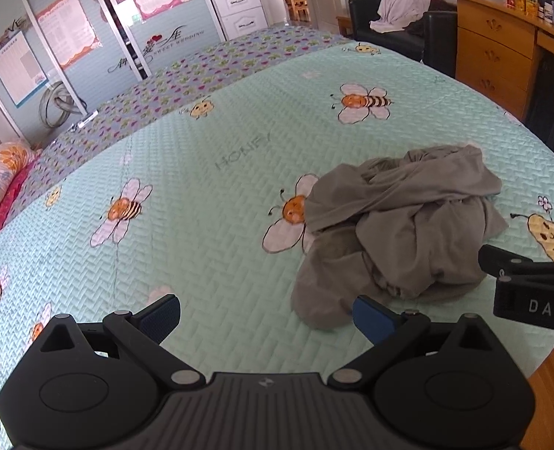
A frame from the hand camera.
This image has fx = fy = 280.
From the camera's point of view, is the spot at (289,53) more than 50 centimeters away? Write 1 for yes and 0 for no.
1

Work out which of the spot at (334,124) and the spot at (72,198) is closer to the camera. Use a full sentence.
For the spot at (334,124) versus the spot at (72,198), closer to the camera is the spot at (334,124).

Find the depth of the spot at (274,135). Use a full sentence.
The spot at (274,135) appears at a camera distance of 52.2 centimeters.

